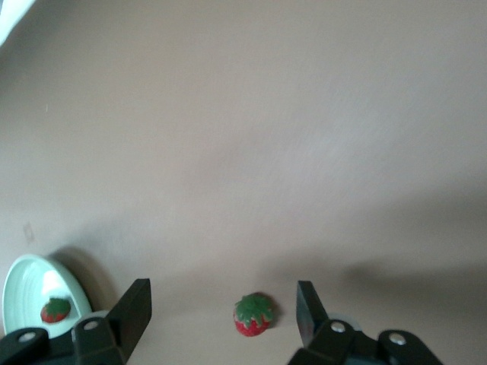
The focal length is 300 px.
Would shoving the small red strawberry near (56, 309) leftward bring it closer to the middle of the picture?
no
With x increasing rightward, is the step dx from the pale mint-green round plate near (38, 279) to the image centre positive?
yes
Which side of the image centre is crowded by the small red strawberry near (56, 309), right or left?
left
